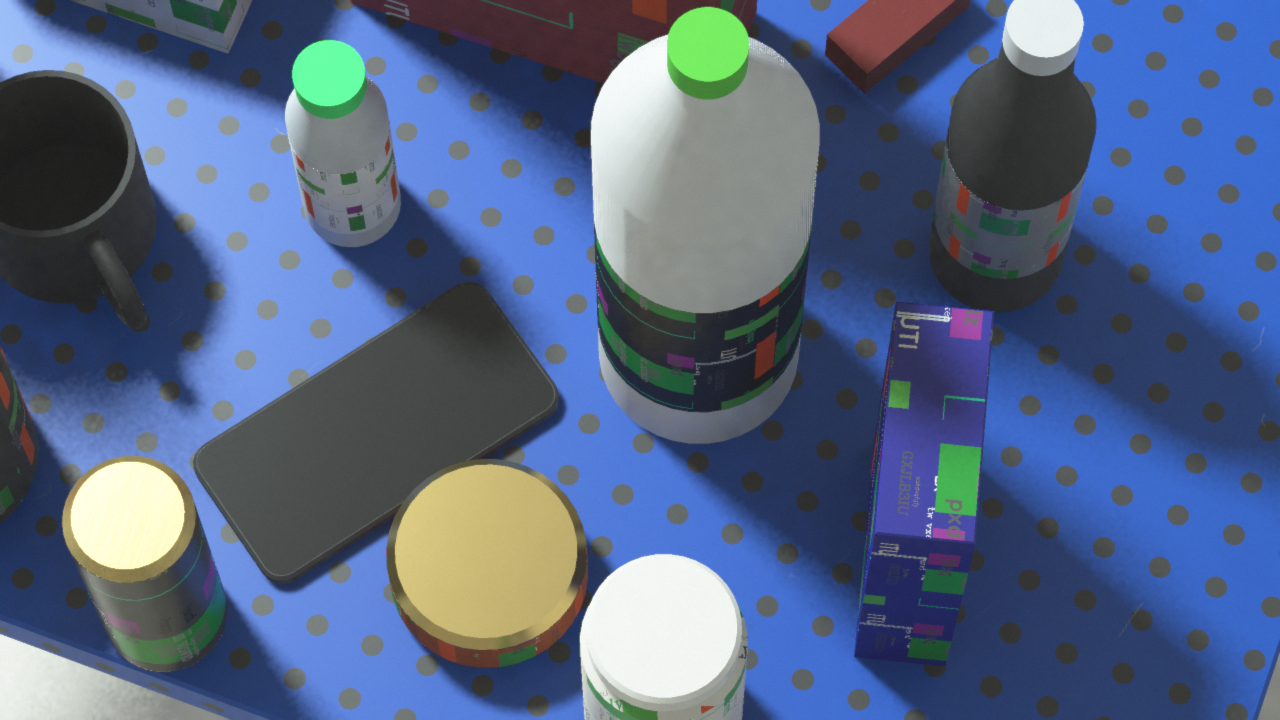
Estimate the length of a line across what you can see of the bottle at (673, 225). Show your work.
True size ~ 8.5 cm
Edges: (594, 225), (811, 225)
Size in the image = 811 - 594 = 217 px
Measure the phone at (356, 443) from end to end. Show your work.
True size ~ 15.1 cm
Edges: (230, 525), (521, 338)
Size in the image = sqrt((521 - 230)**2 + (525 - 338)**2) = 346 px
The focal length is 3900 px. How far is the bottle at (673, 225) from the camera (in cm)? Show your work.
Distance from the camera = focal length * true size / size in the image = 3900 * 8.5 / 217 = 152.8 cm
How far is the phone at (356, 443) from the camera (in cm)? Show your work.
Distance from the camera = focal length * true size / size in the image = 3900 * 15.1 / 346 = 170.2 cm
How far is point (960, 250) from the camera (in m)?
1.675
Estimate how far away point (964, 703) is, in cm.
165.8
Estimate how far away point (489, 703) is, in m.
1.659
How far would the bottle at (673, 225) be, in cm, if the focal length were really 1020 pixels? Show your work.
Distance from the camera = focal length * true size / size in the image = 1020 * 8.5 / 217 = 40.0 cm
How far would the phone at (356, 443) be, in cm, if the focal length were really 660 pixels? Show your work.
Distance from the camera = focal length * true size / size in the image = 660 * 15.1 / 346 = 28.8 cm
